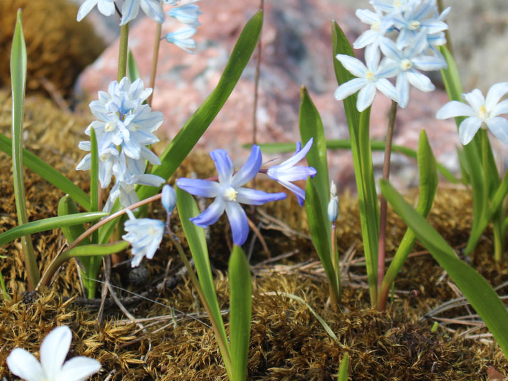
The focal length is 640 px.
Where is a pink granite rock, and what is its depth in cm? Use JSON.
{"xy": [285, 79], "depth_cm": 51.0}
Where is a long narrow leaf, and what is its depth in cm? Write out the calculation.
Pixel: (17, 145)
Opposite edges: (19, 9), (30, 288)
Size in the image = √((30 - 19)² + (288 - 9)²) = 279 px
Physical size ≈ 12.1 cm
Distance from the camera = focal length · physical size / size in the image = 640 · 12.1 / 279 = 27.8 cm
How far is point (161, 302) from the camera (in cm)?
31.1
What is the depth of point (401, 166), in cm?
45.9
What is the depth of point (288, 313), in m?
0.284
